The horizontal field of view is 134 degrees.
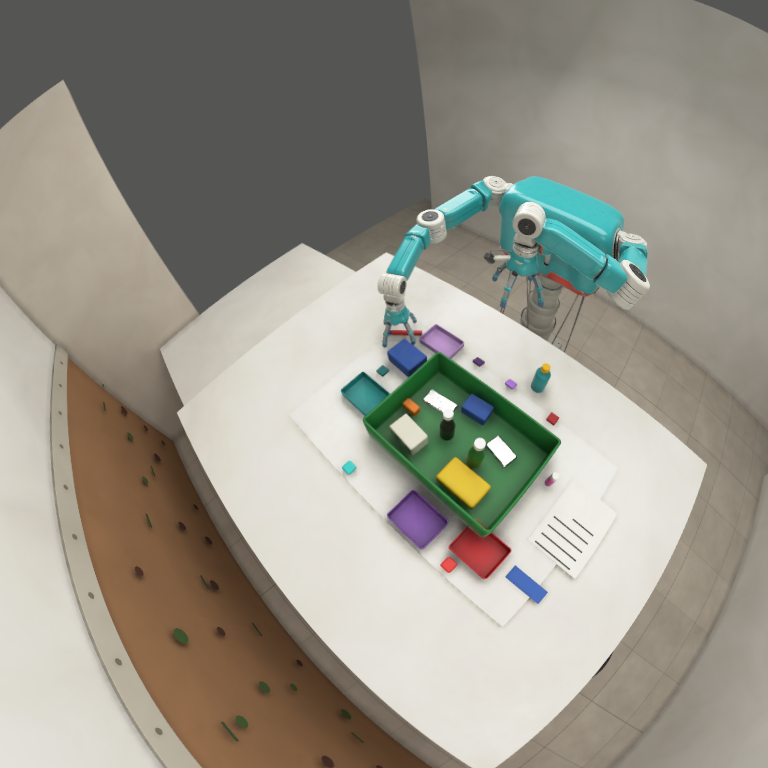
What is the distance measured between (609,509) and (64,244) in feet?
7.338

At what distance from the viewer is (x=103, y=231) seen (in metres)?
0.967

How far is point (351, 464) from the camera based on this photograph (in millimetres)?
893

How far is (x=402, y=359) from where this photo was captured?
40.12 inches

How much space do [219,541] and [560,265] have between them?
2.037 metres

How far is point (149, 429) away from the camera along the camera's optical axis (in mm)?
1661

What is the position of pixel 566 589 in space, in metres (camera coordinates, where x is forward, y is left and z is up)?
(0.629, -0.465, -0.524)

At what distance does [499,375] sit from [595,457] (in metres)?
0.399

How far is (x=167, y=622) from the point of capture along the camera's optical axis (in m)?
0.658

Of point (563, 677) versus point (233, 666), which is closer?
point (563, 677)

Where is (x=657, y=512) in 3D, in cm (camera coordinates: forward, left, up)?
(66.9, -79.9, -37.6)

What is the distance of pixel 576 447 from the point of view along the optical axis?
82.6cm

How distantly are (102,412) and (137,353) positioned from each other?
1.281 feet

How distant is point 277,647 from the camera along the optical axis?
1.041m

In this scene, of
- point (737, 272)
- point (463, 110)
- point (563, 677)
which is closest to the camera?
point (563, 677)

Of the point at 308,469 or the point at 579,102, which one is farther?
the point at 579,102

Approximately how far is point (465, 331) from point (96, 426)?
5.356ft

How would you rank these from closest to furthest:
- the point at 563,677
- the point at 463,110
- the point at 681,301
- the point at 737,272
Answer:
the point at 563,677 → the point at 737,272 → the point at 681,301 → the point at 463,110

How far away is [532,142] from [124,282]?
257.7cm

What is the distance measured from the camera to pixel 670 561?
3.523 feet

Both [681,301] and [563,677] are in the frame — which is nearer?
[563,677]

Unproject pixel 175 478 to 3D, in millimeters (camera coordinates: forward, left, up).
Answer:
(1555, 1190, -539)

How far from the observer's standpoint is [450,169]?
2.334 meters
